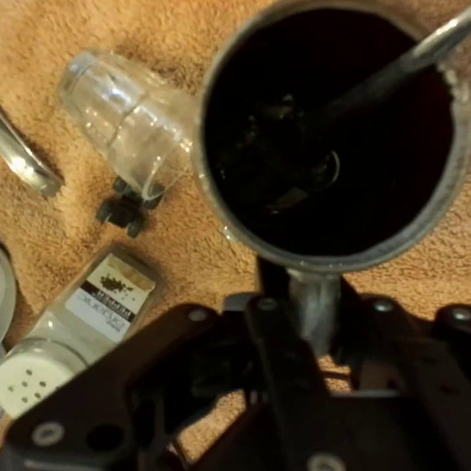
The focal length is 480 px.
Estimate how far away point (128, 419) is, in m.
0.092
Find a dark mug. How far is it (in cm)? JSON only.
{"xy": [461, 140], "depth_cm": 12.2}
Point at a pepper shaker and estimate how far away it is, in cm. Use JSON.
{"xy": [88, 320], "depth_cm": 21.2}
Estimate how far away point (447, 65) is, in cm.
12.1
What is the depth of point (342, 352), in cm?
14.1
